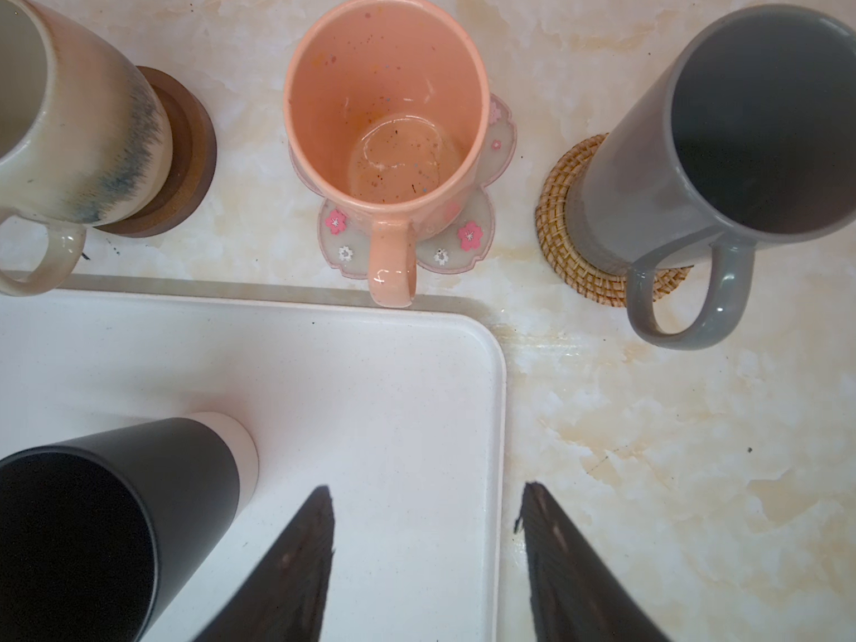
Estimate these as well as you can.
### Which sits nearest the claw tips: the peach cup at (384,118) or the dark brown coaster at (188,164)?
The peach cup

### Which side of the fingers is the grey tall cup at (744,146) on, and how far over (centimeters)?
Right by 15.8 cm

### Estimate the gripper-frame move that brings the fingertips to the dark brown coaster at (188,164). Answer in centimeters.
Left by 15.5 cm, up by 4.7 cm, forward by 19.8 cm

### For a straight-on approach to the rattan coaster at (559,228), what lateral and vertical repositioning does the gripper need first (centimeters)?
Right by 8.9 cm, up by 1.3 cm

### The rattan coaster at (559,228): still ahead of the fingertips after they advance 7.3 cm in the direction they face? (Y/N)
Y

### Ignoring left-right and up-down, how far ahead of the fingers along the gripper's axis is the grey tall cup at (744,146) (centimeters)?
Roughly 13.0 cm

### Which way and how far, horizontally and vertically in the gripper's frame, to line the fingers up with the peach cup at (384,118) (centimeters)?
Left by 2.3 cm, up by 7.3 cm

